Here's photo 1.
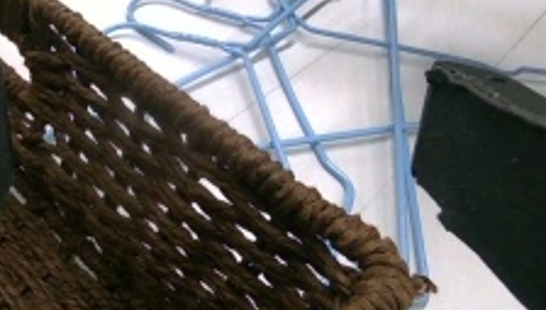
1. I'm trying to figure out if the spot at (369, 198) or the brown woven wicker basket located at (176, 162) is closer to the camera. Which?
Looks like the brown woven wicker basket located at (176, 162).
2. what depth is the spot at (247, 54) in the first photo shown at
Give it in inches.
It's about 14.2 inches away.
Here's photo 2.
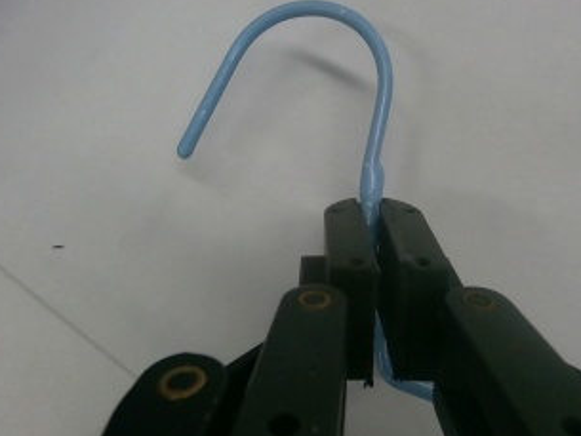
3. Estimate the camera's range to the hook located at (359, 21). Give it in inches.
5.0 inches or so.
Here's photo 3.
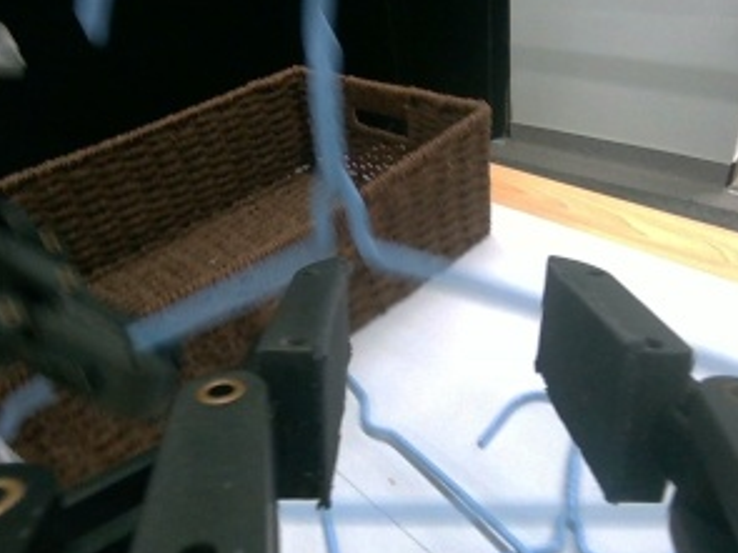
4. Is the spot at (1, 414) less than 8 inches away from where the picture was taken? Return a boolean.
false
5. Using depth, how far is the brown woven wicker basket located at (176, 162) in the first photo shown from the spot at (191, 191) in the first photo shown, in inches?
About 0.4 inches, straight-line.
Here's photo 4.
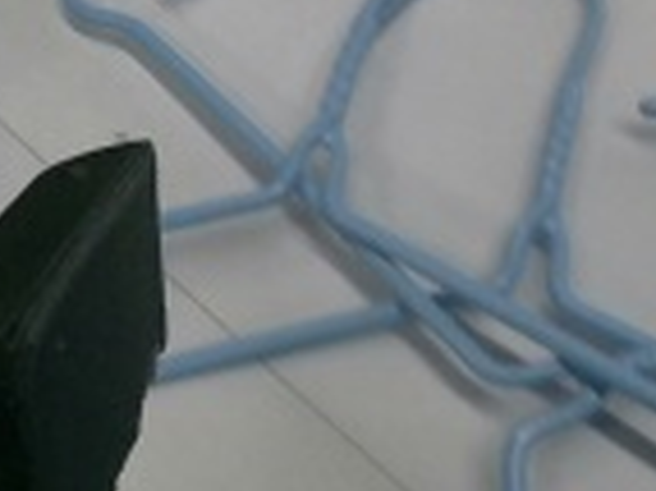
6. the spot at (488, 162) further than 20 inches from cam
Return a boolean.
false
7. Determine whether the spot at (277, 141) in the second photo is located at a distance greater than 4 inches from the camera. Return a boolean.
true
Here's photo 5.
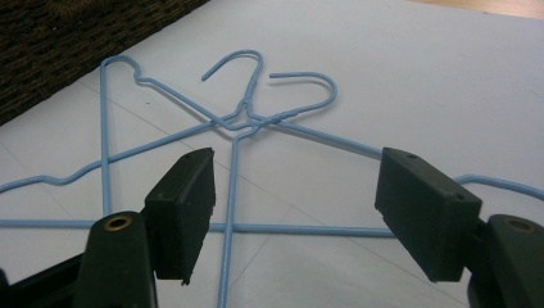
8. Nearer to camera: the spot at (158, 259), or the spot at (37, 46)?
I'd say the spot at (158, 259).
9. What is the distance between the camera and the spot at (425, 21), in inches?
11.6 inches.
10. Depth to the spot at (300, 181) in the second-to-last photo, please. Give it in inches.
It's roughly 8.9 inches from the lens.
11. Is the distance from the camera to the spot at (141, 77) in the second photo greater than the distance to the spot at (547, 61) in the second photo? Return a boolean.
true
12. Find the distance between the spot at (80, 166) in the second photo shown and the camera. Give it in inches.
Estimated at 5.7 inches.
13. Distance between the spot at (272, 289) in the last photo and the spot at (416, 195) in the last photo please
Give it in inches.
They're about 4.0 inches apart.
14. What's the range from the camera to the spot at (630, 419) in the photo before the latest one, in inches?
About 7.6 inches.
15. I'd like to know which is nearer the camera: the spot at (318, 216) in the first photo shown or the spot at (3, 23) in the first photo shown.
The spot at (318, 216) in the first photo shown, by the look of it.
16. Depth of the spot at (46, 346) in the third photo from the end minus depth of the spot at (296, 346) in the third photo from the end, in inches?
It's 4.0 inches farther away.
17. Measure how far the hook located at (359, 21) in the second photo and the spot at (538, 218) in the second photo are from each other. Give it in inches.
About 3.2 inches.
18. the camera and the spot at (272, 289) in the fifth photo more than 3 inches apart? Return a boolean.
true
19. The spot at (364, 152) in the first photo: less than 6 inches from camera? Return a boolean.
false
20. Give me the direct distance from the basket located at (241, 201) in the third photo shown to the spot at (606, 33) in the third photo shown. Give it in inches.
Just about 56.9 inches.
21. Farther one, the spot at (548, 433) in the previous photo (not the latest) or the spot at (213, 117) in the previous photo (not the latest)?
The farther one is the spot at (213, 117) in the previous photo (not the latest).
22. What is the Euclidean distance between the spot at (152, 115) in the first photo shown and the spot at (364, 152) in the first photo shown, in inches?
7.5 inches or so.
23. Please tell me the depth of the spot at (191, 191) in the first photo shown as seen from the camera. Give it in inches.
It's roughly 6.2 inches from the lens.
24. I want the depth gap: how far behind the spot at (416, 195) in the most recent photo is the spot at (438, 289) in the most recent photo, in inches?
2.4 inches more distance.
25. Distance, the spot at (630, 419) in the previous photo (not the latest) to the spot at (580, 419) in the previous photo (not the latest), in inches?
roughly 0.4 inches
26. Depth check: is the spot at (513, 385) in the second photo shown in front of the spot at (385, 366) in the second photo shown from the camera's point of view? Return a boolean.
true
